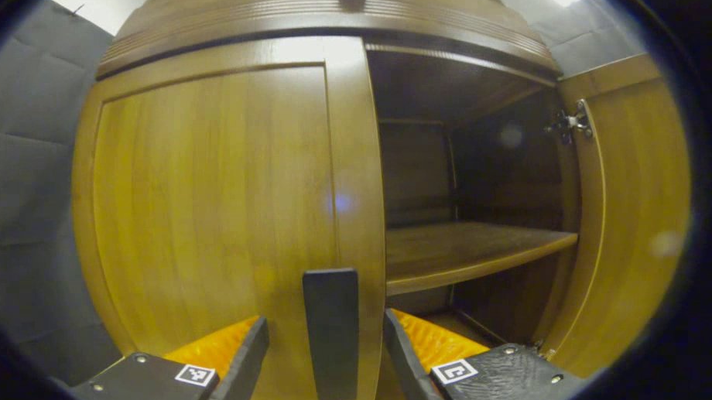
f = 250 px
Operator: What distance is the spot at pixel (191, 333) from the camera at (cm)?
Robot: It's roughly 9.6 centimeters from the lens.
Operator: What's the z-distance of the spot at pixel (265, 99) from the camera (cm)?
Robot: Its depth is about 10.3 centimeters.
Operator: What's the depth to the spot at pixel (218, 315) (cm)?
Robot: The spot at pixel (218, 315) sits about 10.0 centimeters away.
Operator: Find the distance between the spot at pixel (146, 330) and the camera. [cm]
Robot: Somewhere near 8.9 centimeters.
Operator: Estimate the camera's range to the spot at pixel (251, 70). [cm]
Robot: About 10.1 centimeters from the camera.
